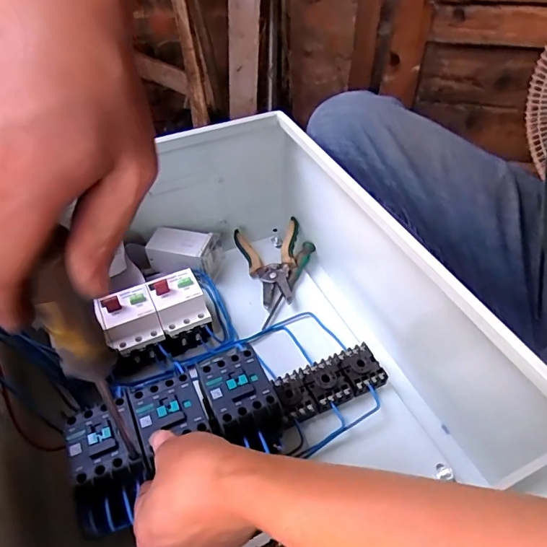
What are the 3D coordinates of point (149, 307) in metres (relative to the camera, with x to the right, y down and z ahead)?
(-0.137, 0.037, 0.499)

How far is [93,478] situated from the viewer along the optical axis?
356 millimetres

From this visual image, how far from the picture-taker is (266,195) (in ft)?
2.285

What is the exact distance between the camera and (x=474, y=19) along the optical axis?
0.998m

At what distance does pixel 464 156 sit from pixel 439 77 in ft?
2.359

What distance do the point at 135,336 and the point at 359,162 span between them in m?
0.322

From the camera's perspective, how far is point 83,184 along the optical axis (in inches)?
6.67

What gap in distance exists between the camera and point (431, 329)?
1.831ft

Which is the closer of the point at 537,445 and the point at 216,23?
the point at 537,445

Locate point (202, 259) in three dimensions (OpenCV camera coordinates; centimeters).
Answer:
(-9.4, -1.9, 59.6)

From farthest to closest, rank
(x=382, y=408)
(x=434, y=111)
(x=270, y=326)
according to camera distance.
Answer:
(x=434, y=111) > (x=270, y=326) > (x=382, y=408)

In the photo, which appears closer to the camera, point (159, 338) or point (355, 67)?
point (159, 338)

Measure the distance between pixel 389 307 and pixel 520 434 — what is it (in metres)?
0.206

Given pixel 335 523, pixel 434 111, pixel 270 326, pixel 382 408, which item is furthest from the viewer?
pixel 434 111

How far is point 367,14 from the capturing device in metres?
1.138

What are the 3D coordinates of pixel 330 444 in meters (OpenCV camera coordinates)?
(0.058, 0.176, 0.463)

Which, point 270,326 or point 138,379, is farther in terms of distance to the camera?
point 270,326

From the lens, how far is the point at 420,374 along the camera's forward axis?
533 millimetres

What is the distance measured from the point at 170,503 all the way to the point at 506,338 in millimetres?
275

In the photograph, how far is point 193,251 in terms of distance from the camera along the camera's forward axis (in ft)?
1.948

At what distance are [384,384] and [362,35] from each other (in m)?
1.009

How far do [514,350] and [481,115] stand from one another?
957mm

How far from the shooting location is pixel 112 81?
16.8 centimetres
